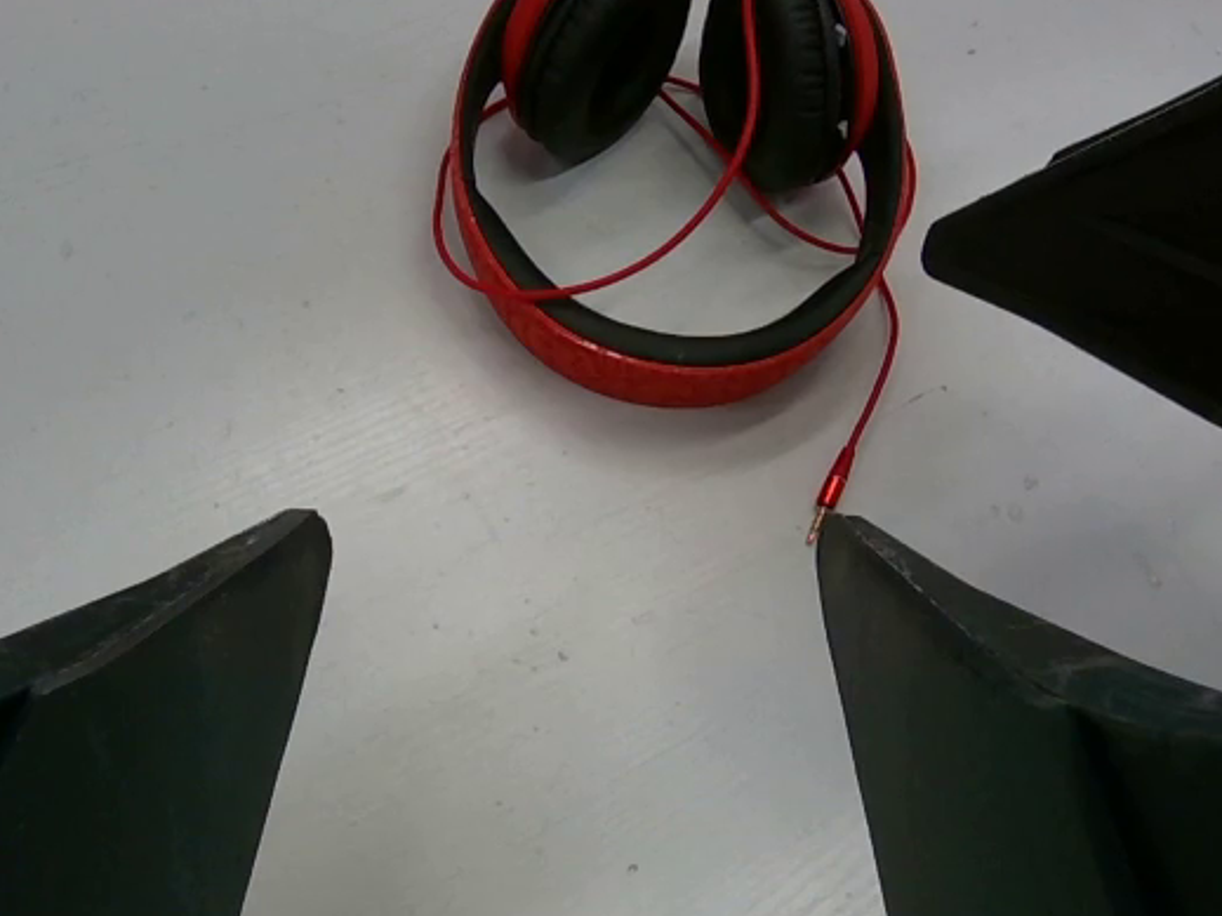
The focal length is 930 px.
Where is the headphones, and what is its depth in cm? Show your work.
Pixel: (580, 34)
Edges: (491, 7), (862, 300)
Size in pixels = √((862 − 491)² + (300 − 7)²) = 473 px
Physical size ≈ 17.4 cm
Distance = focal length × physical size ÷ size in pixels = 930 × 17.4 ÷ 473 = 34.2 cm
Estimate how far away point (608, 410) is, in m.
0.339
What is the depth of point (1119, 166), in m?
0.177
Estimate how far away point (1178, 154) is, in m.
0.170
